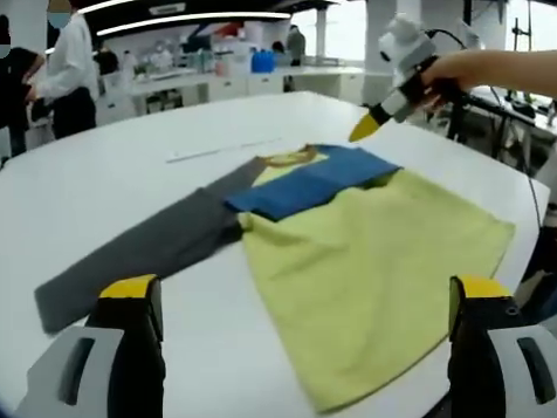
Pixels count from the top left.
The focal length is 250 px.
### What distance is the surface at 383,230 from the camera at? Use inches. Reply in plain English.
The picture puts the surface at 383,230 at a depth of 12 in.

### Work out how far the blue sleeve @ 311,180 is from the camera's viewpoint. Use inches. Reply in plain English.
The blue sleeve @ 311,180 appears at a camera distance of 16 in.

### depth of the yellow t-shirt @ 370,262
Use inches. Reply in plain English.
The distance from the camera to the yellow t-shirt @ 370,262 is 10 in.

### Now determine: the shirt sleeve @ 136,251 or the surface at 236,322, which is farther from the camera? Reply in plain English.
Checking the shirt sleeve @ 136,251 against the surface at 236,322, the farther from the camera turns out to be the shirt sleeve @ 136,251.

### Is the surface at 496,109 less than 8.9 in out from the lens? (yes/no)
no

